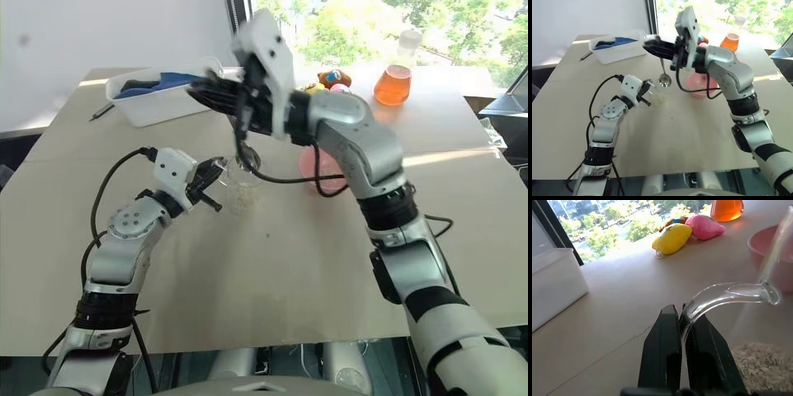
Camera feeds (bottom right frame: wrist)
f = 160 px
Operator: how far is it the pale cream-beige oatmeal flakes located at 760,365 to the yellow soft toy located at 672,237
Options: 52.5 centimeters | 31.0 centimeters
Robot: 31.0 centimeters
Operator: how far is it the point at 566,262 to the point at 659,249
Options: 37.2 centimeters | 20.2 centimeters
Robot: 20.2 centimeters
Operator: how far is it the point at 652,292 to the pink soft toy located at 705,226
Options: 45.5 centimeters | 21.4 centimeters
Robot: 21.4 centimeters
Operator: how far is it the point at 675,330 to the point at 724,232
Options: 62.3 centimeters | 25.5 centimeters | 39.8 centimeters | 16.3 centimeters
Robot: 39.8 centimeters
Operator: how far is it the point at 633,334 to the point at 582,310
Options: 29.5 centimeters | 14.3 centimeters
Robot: 14.3 centimeters
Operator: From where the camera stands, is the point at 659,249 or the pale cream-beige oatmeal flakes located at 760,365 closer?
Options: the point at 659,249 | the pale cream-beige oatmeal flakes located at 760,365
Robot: the pale cream-beige oatmeal flakes located at 760,365
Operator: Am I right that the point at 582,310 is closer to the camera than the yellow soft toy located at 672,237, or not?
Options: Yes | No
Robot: Yes
